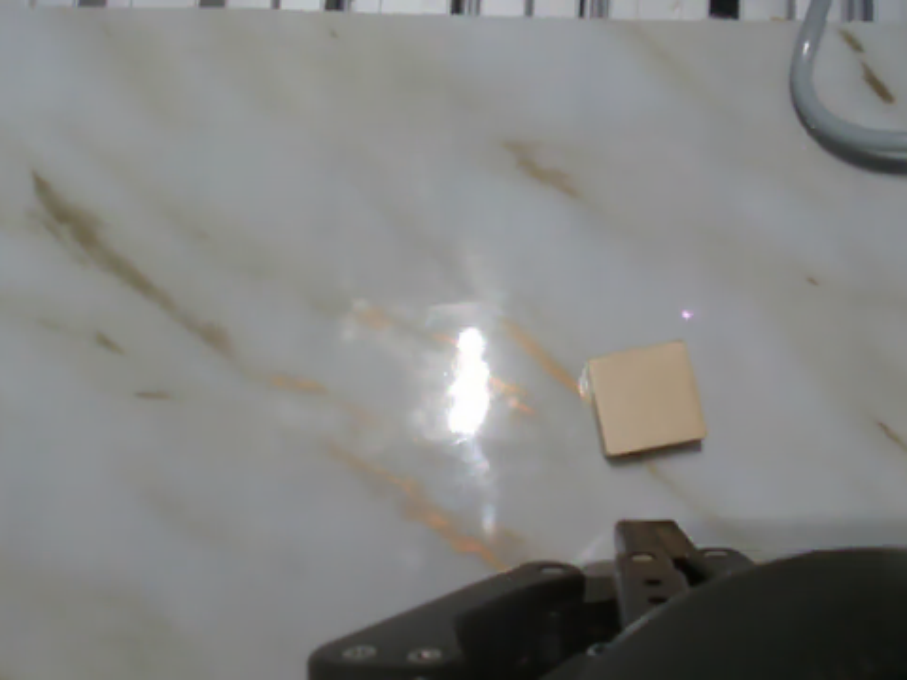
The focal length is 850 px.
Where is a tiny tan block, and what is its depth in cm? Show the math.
Position in the image: (643, 378)
Opposite edges: (595, 409), (697, 388)
Apparent size = √((697 - 595)² + (409 - 388)²) = 104 px
True size ≈ 3.0 cm
Distance = focal length · true size / apparent size = 850 · 3.0 / 104 = 24.5 cm
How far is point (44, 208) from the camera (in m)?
0.298
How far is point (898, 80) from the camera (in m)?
0.290
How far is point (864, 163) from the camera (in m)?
0.287
